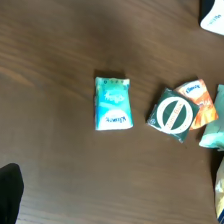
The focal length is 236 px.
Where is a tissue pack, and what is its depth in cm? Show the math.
Location: (113, 103)
Edges: (113, 77), (113, 129)
Span in the image = 129 - 77 = 52 px
Physical span ≈ 7.5 cm
Distance = focal length * physical span / span in the image = 236 * 7.5 / 52 = 34.0 cm
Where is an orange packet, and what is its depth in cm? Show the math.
Location: (201, 101)
Edges: (189, 82), (205, 124)
Span in the image = sqrt((205 - 189)^2 + (124 - 82)^2) = 45 px
Physical span ≈ 7.3 cm
Distance = focal length * physical span / span in the image = 236 * 7.3 / 45 = 38.3 cm
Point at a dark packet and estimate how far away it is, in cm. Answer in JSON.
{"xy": [173, 114], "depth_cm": 35.7}
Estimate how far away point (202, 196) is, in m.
0.386
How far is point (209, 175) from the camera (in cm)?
39.9
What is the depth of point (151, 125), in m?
0.358
